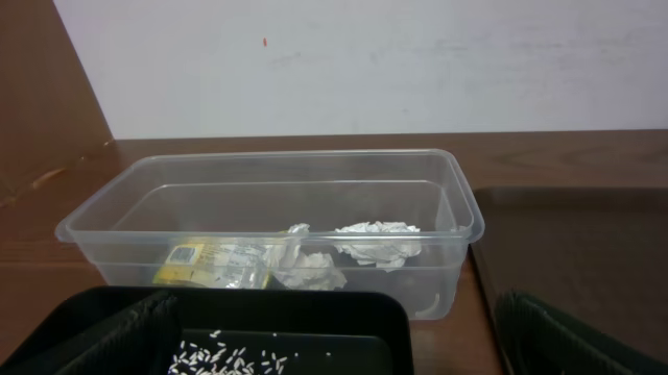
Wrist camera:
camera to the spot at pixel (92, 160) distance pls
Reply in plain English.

It's 62 cm away.

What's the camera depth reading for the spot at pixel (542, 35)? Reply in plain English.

Looks like 51 cm.

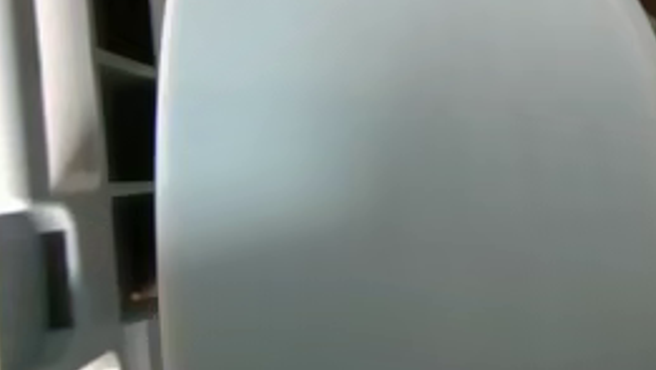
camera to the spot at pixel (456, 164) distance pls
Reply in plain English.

It's 7 cm away.

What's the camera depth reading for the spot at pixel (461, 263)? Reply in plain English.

Looks like 7 cm.

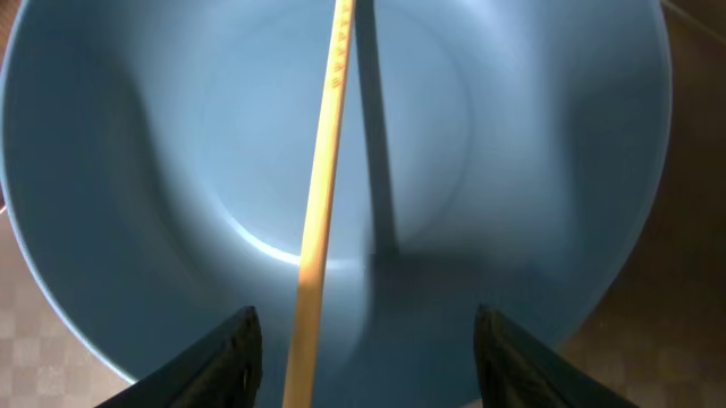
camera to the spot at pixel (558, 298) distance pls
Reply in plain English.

It's 11 cm away.

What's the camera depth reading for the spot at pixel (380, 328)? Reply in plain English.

Looks like 13 cm.

